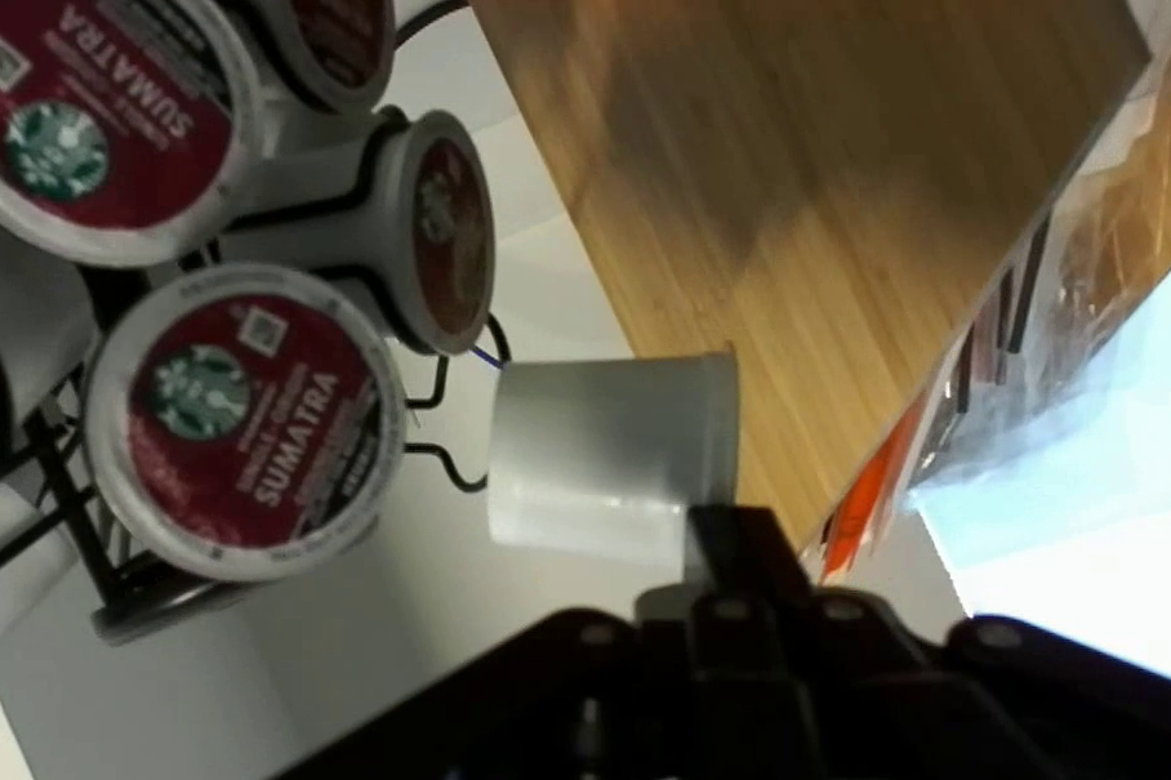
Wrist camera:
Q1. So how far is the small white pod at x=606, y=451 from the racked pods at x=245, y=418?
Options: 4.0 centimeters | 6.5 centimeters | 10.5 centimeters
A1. 6.5 centimeters

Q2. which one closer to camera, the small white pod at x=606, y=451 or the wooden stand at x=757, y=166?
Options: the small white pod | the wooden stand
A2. the small white pod

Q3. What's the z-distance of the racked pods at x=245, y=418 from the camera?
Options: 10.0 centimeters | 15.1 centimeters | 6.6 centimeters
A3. 15.1 centimeters

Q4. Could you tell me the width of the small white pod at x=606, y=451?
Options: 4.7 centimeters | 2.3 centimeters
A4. 4.7 centimeters

